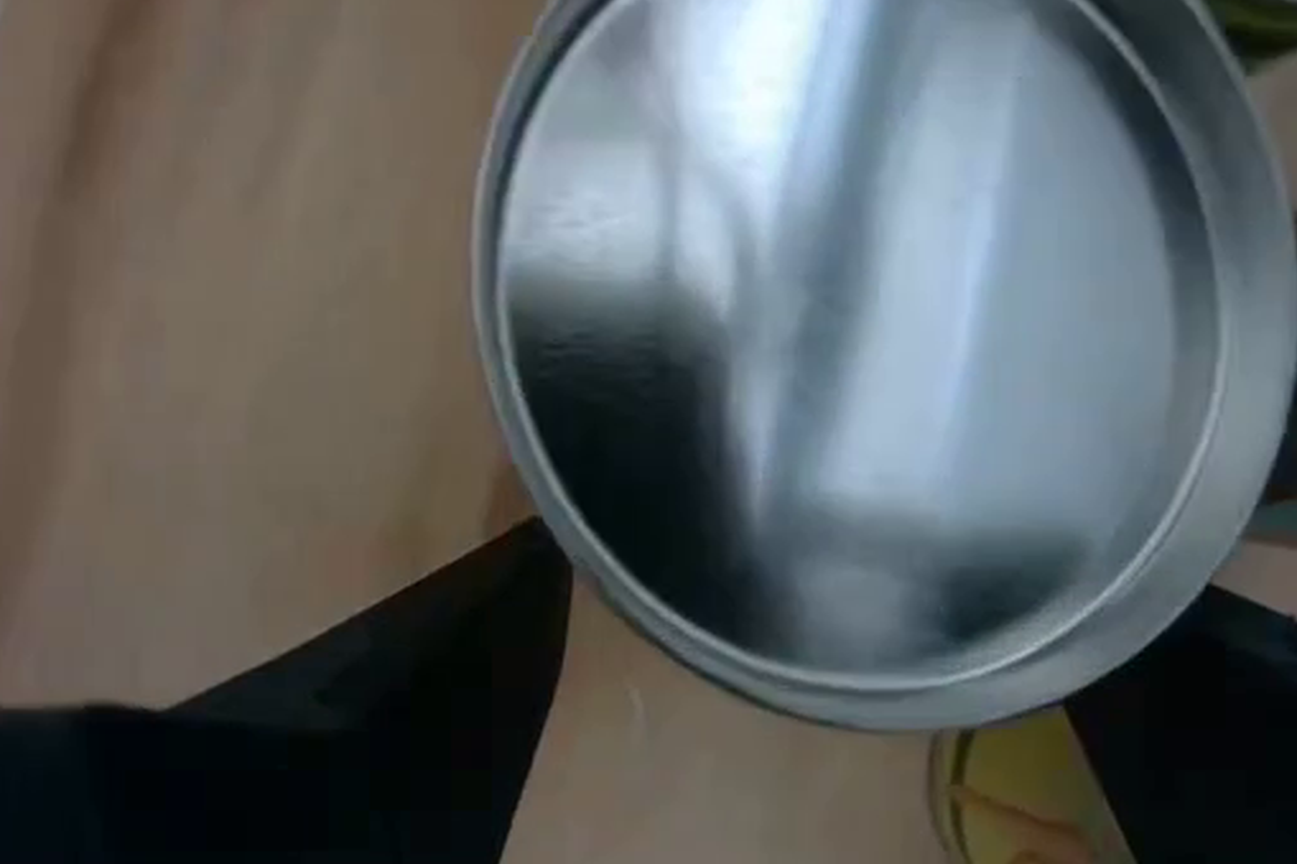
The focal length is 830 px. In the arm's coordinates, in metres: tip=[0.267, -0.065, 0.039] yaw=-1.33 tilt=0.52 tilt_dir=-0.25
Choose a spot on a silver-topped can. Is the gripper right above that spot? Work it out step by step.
Silver-topped can: pixel (877, 337)
Where the gripper would land: (818, 564)
Gap right in the image ~ -0.005 m (measured in the arm's xy plane; from this camera angle, the point appears right of the landing spot)
Gap up in the image ~ 0.024 m
Image right, in the arm's axes = (cos(yaw), sin(yaw)) = (cos(-1.33), sin(-1.33)) = (0.238, -0.971)
Image up, in the arm's axes = (-sin(yaw), cos(yaw)) = (0.971, 0.238)
Move = gap right * image right + gap up * image up = -0.005 * (0.238, -0.971) + 0.024 * (0.971, 0.238) = (0.022, 0.011) m
New position = tip + move = (0.267, -0.065) + (0.022, 0.011) = (0.289, -0.054) m
Length of the move = sqrt(0.022**2 + 0.011**2) = 0.025 m
Lined up (within 0.02 m)? 0.025 >= 0.02, so no
